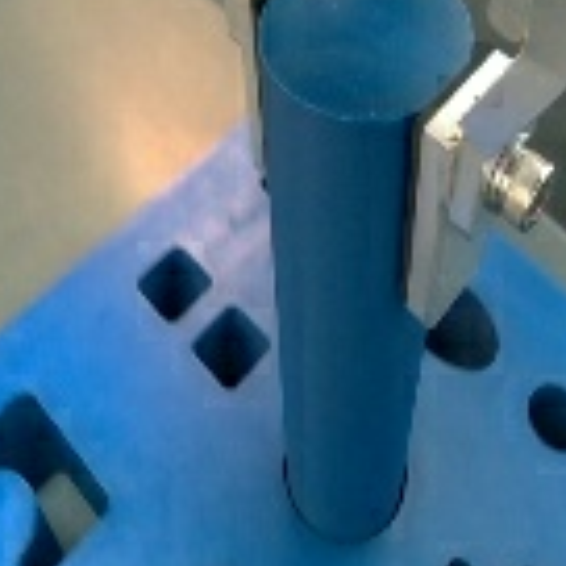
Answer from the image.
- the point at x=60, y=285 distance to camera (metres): 0.26
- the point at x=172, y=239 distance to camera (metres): 0.27
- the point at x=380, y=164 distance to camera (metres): 0.11
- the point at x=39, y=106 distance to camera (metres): 0.37
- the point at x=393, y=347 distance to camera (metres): 0.14
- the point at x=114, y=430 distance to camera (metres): 0.23
